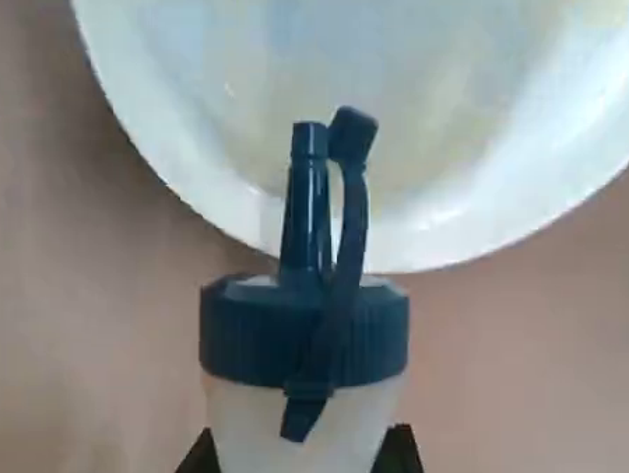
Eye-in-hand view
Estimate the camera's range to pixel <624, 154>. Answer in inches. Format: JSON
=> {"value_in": 7.1}
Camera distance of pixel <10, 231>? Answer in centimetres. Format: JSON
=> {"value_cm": 18.3}
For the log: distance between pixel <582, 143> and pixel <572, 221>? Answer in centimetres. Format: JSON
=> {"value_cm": 5.5}
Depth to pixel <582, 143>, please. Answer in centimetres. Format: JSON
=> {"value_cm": 18.5}
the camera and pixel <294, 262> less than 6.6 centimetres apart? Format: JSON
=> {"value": false}
